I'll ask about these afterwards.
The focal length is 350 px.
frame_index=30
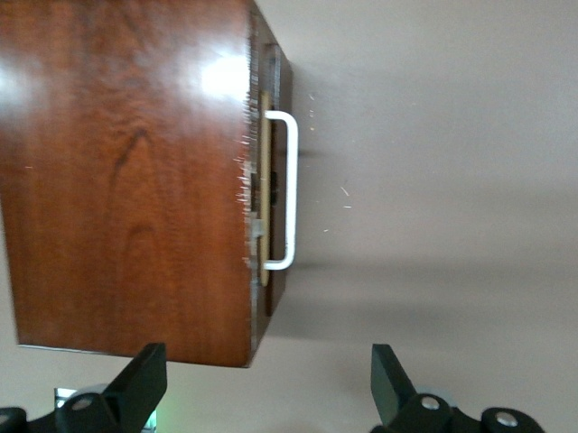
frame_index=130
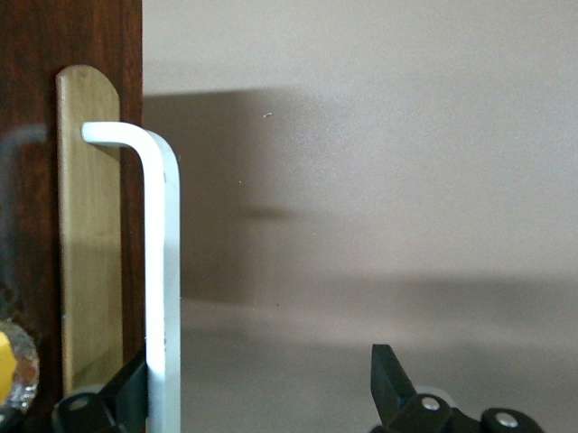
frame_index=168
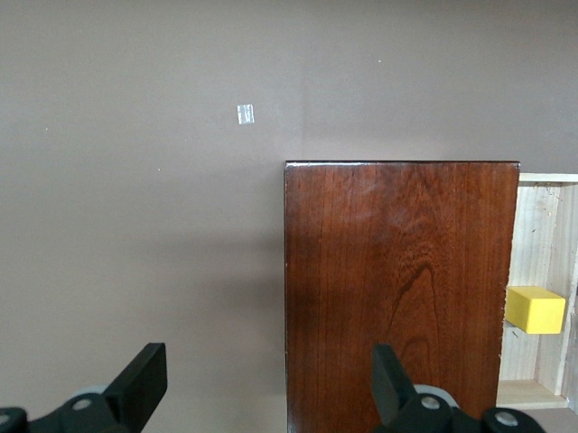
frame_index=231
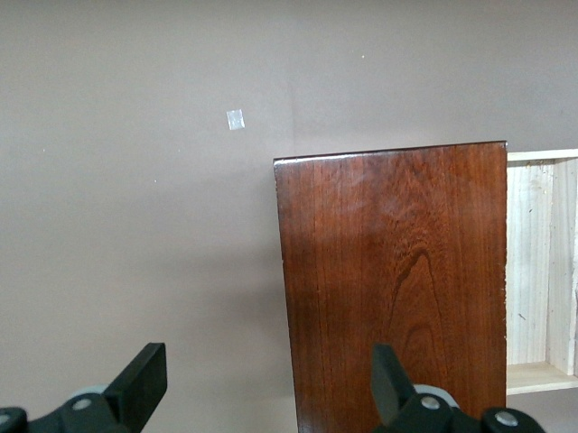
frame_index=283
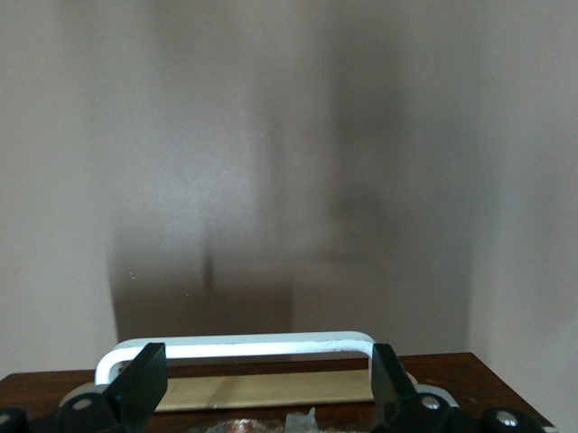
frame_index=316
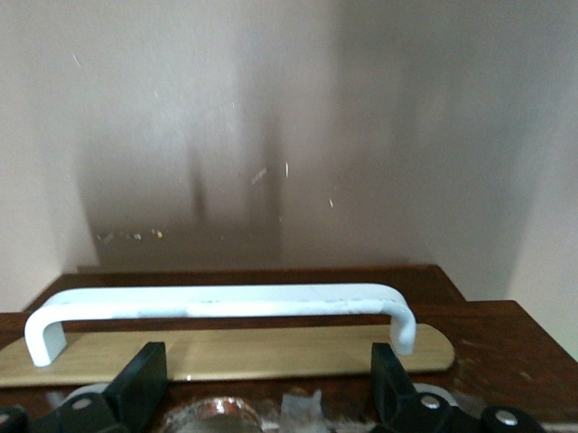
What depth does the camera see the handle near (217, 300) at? 15.0 cm
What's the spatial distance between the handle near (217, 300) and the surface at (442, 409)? 9.2 cm
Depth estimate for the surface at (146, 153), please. 27.3 cm
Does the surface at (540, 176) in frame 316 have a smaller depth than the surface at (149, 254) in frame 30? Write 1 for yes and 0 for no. 1
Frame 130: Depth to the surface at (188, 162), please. 28.3 cm
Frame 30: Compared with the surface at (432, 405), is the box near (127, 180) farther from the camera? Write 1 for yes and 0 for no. 1
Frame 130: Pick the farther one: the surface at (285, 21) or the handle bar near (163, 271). the surface at (285, 21)
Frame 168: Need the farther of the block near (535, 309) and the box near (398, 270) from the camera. the block
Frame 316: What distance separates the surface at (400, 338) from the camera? 16.8 cm
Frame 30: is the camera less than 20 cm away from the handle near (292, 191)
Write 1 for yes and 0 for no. 0
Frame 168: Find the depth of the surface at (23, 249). 57.9 cm
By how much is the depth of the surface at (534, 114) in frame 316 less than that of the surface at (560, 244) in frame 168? 21.4 cm
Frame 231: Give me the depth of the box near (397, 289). 39.7 cm
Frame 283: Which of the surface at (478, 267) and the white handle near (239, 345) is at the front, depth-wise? the white handle near (239, 345)
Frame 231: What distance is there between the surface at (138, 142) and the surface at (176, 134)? 6.4 cm
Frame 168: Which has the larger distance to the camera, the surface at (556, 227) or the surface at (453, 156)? the surface at (453, 156)
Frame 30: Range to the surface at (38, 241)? 35.0 cm
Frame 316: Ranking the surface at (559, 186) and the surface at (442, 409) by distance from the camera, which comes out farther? the surface at (559, 186)
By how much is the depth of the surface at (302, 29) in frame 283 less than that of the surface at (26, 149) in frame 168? 25.2 cm
